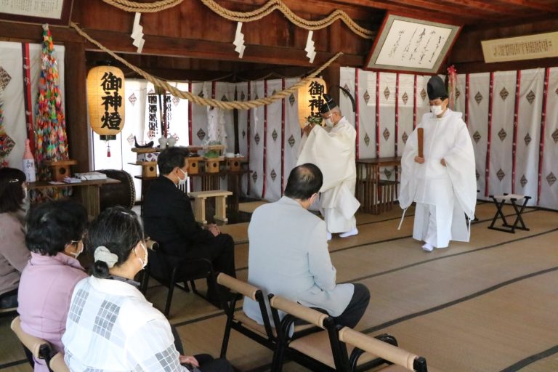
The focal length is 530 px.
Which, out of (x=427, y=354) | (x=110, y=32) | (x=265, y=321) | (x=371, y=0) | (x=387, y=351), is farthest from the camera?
(x=371, y=0)

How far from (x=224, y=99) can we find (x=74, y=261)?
6.76 m

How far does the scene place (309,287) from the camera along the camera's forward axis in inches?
92.0

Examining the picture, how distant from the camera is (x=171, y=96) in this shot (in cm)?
820

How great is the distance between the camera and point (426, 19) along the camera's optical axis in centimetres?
704

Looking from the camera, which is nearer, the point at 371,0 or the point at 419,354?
the point at 419,354

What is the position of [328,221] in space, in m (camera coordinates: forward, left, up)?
(5.64, -0.53, -0.38)

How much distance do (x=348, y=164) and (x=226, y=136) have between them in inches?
135

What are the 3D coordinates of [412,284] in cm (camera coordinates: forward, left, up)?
(407, -103, -76)

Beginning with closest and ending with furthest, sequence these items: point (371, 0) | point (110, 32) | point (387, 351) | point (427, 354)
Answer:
point (387, 351) → point (427, 354) → point (110, 32) → point (371, 0)

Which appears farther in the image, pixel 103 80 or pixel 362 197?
pixel 362 197

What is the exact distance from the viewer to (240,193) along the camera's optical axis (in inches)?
346

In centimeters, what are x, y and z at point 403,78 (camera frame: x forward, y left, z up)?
(788, -186, 161)

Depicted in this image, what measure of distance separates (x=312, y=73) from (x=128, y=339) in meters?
5.79

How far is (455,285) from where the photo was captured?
13.2ft

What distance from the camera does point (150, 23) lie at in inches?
210

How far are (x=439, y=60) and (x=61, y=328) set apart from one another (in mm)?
7231

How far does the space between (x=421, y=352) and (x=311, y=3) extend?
469cm

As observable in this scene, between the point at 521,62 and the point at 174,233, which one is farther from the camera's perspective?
the point at 521,62

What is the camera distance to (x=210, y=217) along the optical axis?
6.97m

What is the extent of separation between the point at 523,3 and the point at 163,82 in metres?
4.34

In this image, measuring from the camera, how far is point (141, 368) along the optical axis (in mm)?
1373

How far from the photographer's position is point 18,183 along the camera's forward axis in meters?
3.05
